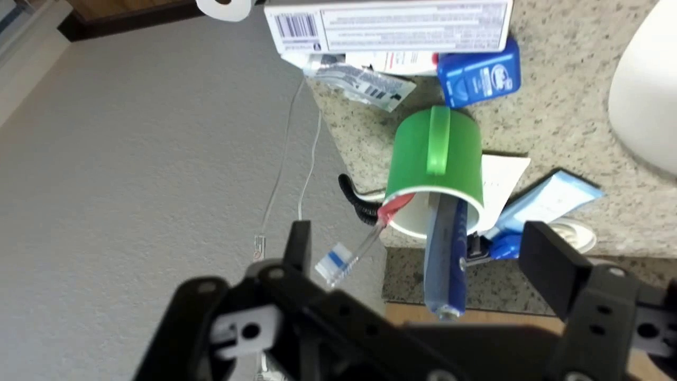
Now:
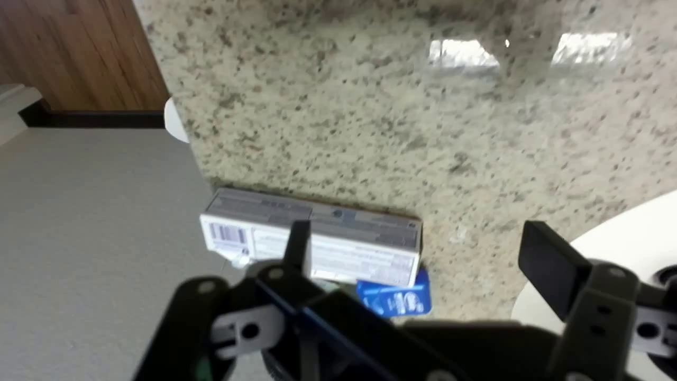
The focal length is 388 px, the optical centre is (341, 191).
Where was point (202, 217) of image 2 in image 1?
[266, 9]
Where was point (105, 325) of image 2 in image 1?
[193, 200]
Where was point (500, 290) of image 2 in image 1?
[602, 50]
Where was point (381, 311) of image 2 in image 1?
[465, 94]
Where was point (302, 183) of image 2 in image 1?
out of view
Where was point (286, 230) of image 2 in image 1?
[358, 4]
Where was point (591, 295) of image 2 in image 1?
on the gripper
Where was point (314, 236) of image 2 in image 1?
[389, 4]
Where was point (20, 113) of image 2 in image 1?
[59, 29]
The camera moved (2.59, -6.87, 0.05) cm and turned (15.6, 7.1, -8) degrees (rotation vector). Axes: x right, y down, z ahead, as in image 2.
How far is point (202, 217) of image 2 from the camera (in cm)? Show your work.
Same point in image 1: (266, 9)
Lens distortion: small
Without the rotation = (266, 9) rotated by (-15.6, -7.1, 8) degrees = (241, 111)
Disparity in y = 111 − 217 = -106 px
Pixels from centre = 111 − 191 = -80 px
Depth = (focal length × move down − pixels from centre × move ahead) ÷ disparity = (388 × (-6.87) − (-80) × 0.05) ÷ (-106) = (-2665.56 − (-4)) ÷ (-106) = -2661.56 ÷ (-106) = 25.1 cm
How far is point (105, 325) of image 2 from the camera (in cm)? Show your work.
Same point in image 1: (193, 200)
Lens distortion: small
Without the rotation = (193, 200) rotated by (-15.6, -7.1, 8) degrees = (120, 286)
Disparity in y = 286 − 325 = -39 px
Pixels from centre = 286 − 191 = 95 px
Depth = (focal length × move down − pixels from centre × move ahead) ÷ disparity = (388 × (-6.87) − 95 × 0.05) ÷ (-39) = (-2665.56 − 4.75) ÷ (-39) = -2670.31 ÷ (-39) = 68.5 cm
